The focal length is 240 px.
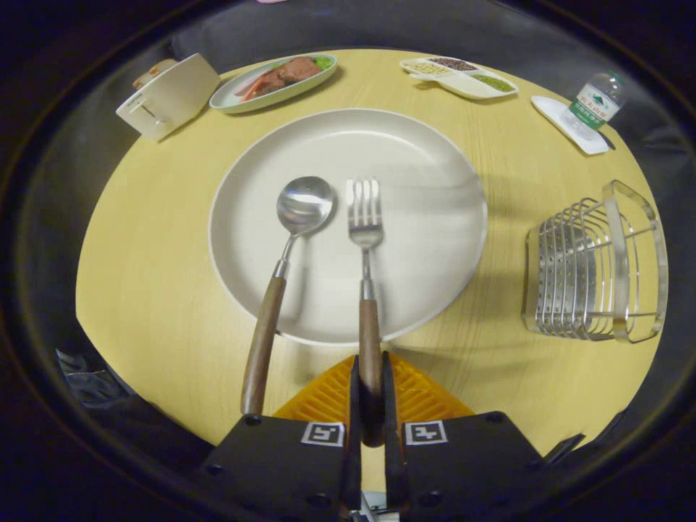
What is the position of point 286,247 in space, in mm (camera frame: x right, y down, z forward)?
(-46, -11, 170)

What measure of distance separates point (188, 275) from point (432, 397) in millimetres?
238

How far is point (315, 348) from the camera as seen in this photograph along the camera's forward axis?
168 mm

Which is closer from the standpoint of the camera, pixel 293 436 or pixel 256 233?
pixel 293 436

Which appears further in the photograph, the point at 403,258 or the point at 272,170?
the point at 272,170

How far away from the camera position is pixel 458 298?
0.16m

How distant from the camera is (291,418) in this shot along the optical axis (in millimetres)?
75

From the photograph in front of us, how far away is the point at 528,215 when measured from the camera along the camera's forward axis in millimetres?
170

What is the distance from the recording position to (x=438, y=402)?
0.272 ft

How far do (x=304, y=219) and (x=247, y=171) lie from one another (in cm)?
8.4

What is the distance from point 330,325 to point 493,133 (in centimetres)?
29.0

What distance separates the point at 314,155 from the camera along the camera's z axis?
0.680ft

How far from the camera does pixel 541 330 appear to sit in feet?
0.39

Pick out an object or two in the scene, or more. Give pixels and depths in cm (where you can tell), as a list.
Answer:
- wire cutlery holder (591, 264)
- plate (429, 152): 18.8 cm
- spoon (283, 261)

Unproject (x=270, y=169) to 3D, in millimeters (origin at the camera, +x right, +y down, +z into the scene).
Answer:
(-76, -100, 202)

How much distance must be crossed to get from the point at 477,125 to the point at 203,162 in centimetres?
35.1

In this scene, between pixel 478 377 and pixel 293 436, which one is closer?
pixel 293 436

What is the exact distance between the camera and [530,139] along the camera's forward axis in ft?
0.64
